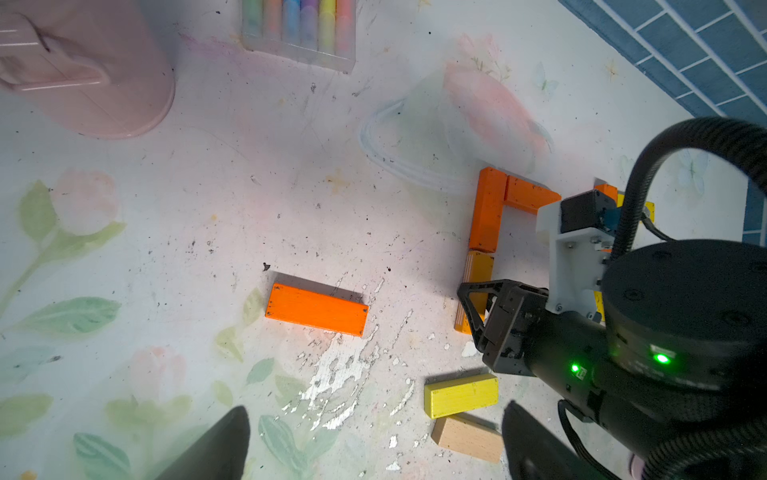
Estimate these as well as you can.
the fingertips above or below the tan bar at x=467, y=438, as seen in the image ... above
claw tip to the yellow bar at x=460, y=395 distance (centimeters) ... 23.5
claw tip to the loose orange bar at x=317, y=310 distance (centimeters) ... 15.5
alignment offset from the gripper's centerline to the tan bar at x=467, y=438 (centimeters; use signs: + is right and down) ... 10.1, 20.9
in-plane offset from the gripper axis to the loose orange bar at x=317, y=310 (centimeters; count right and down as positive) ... -5.2, 6.1
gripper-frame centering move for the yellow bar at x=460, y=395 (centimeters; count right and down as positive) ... 9.3, 16.9
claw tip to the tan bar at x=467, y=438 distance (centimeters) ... 26.0
